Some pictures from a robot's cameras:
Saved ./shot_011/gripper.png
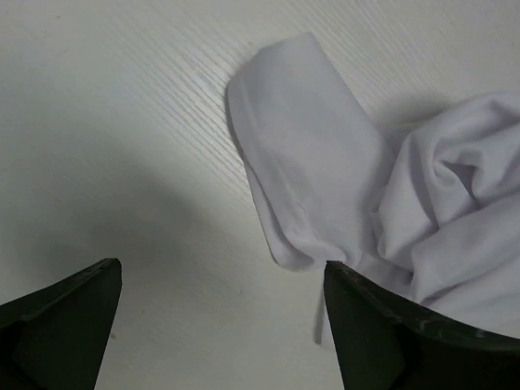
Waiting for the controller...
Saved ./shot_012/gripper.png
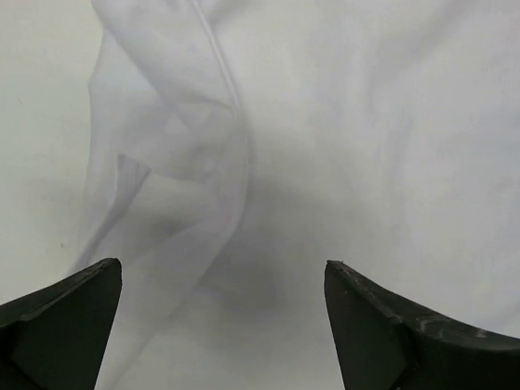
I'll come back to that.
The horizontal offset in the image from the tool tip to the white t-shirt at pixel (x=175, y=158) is 29 millimeters to the left.
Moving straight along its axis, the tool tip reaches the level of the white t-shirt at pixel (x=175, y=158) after 81 millimeters.
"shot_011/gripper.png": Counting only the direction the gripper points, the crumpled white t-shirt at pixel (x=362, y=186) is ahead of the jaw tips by 105 millimeters.
